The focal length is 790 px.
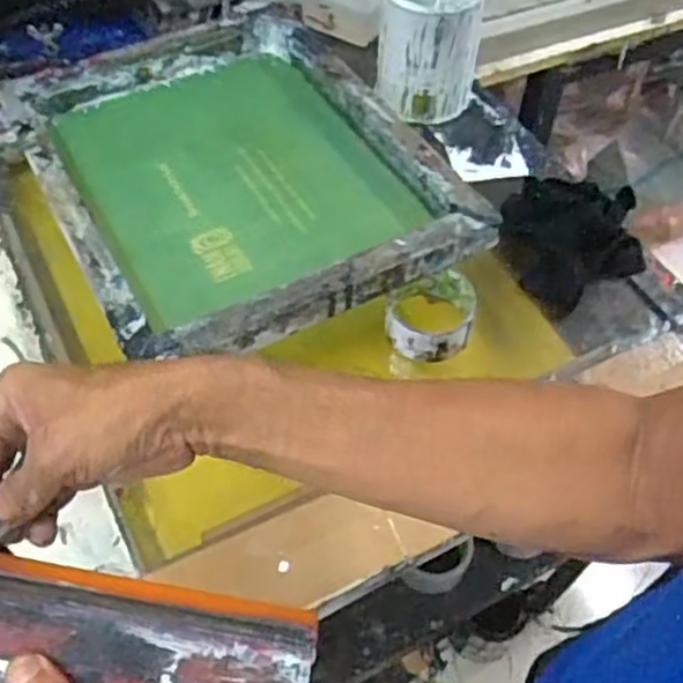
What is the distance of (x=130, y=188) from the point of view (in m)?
0.805

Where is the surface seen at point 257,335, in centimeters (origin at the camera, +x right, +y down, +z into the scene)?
(-7.1, -0.5, 66.5)

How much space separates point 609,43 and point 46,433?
3.306 feet

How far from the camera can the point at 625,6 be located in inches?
42.72

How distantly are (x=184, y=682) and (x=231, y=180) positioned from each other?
0.555 metres

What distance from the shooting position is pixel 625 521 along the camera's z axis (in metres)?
0.378

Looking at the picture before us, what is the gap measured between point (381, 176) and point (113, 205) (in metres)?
0.270

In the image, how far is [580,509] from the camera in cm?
37.9

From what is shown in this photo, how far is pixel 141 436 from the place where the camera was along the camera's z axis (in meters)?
0.367

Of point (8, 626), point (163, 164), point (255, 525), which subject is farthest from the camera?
point (163, 164)

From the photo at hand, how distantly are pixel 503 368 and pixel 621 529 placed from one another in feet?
1.315

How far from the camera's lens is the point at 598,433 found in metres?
0.378

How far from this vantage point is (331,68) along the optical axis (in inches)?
34.41

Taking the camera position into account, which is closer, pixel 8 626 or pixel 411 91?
pixel 8 626

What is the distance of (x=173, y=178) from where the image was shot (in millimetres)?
822

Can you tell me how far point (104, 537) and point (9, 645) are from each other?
0.274 meters

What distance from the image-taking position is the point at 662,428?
14.62 inches

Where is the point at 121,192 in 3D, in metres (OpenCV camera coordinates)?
(-0.221, -0.150, 0.800)

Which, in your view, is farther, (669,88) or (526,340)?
(669,88)

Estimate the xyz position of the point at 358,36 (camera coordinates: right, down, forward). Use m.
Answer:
(0.021, -0.374, 0.979)

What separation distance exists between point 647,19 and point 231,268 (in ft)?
2.448

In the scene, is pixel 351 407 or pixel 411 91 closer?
pixel 351 407

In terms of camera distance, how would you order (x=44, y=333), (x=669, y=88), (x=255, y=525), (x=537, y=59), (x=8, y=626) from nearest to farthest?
1. (x=8, y=626)
2. (x=255, y=525)
3. (x=44, y=333)
4. (x=537, y=59)
5. (x=669, y=88)
